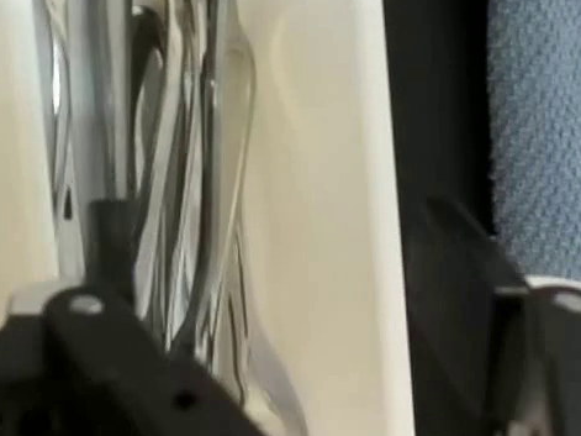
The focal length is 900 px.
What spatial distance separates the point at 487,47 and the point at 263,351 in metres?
0.137

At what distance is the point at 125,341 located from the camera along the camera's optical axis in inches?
4.45

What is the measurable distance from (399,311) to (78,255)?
0.288 feet

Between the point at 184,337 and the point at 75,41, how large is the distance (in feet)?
0.290

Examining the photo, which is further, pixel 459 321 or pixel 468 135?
pixel 468 135

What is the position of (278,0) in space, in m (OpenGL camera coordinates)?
(-0.004, 0.061, -0.257)

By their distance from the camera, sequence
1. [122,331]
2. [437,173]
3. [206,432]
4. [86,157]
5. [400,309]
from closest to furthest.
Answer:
[206,432] < [122,331] < [86,157] < [400,309] < [437,173]

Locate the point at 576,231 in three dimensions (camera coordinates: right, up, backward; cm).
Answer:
(9.9, -0.4, -34.7)

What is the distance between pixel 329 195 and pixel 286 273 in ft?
0.097

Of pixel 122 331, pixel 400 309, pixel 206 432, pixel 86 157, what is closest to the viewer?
pixel 206 432

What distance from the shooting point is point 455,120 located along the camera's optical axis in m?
0.324

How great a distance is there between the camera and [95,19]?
0.757ft

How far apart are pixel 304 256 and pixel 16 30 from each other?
4.47 inches

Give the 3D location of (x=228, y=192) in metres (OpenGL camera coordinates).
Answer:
(-0.018, 0.008, -0.264)

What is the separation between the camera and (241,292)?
0.891 ft

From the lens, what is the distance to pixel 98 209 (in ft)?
0.773

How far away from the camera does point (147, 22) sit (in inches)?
9.50

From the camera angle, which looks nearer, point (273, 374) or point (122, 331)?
point (122, 331)

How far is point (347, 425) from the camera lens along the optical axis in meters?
0.269

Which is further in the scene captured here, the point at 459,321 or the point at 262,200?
the point at 262,200

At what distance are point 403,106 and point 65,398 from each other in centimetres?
21.4

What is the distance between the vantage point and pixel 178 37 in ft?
0.813

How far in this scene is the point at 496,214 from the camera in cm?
33.8
